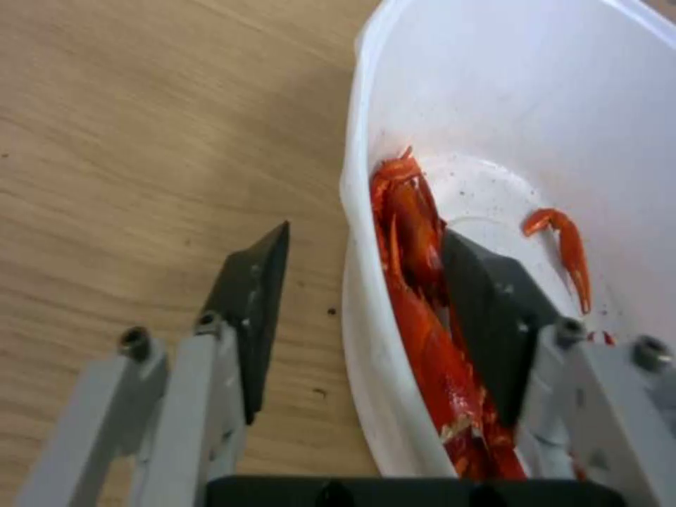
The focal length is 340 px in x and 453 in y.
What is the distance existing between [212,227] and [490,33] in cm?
16.2

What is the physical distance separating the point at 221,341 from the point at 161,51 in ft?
0.628

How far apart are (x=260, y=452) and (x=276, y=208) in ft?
0.312

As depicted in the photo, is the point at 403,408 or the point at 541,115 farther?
the point at 541,115

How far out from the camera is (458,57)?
0.175 meters

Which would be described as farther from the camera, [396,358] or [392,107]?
[392,107]

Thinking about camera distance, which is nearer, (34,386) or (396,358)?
(396,358)

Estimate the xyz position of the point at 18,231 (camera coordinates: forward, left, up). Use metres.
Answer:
(0.152, 0.144, 0.008)

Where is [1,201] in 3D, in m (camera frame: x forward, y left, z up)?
(0.155, 0.154, 0.018)

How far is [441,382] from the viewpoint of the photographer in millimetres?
133

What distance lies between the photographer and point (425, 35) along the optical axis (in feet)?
0.509

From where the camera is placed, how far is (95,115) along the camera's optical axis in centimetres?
18.3

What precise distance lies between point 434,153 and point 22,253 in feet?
0.693

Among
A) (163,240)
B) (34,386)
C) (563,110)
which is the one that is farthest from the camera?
(563,110)

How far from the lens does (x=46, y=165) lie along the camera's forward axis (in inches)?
6.54

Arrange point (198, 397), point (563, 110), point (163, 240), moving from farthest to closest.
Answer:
point (563, 110) → point (163, 240) → point (198, 397)

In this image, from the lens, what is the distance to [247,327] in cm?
8.2

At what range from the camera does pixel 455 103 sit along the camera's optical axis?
0.193m

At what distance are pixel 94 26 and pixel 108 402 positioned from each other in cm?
21.3

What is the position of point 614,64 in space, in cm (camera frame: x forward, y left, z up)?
(18.1, -14.9, 7.6)

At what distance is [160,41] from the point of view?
0.701 ft

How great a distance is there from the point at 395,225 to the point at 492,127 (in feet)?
0.296

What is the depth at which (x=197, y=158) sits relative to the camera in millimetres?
191
